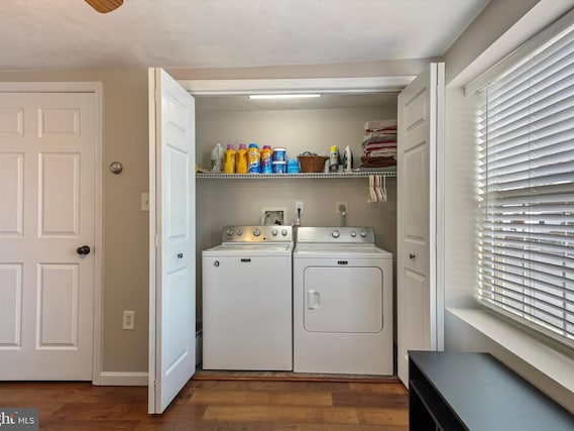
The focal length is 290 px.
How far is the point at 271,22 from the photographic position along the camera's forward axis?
1.50 m

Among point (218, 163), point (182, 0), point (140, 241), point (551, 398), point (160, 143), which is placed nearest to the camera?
point (551, 398)

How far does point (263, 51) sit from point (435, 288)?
67.2 inches

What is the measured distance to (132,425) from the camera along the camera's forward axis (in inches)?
62.0

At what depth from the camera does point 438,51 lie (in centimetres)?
179

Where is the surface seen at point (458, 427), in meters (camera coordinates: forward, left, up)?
(1.02, -0.61, -0.76)

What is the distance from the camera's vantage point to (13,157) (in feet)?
6.55

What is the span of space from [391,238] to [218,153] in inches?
65.4

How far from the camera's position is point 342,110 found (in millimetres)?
2563

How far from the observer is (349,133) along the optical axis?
2.56 m

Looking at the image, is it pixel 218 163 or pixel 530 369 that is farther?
pixel 218 163

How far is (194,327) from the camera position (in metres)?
2.05

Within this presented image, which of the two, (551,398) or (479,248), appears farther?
(479,248)

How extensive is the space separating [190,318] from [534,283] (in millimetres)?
1945

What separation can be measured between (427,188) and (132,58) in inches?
77.7

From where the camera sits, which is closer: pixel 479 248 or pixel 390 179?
pixel 479 248

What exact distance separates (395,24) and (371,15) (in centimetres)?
17

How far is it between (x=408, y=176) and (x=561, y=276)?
90 cm

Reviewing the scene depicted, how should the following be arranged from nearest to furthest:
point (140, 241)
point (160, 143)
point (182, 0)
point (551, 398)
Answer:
1. point (551, 398)
2. point (182, 0)
3. point (160, 143)
4. point (140, 241)

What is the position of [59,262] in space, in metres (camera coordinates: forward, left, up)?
(1.98, 1.54, -0.32)

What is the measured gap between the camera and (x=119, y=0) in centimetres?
104

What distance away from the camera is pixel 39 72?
2007mm

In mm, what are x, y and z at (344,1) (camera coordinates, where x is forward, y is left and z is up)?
(1344, -268, 995)
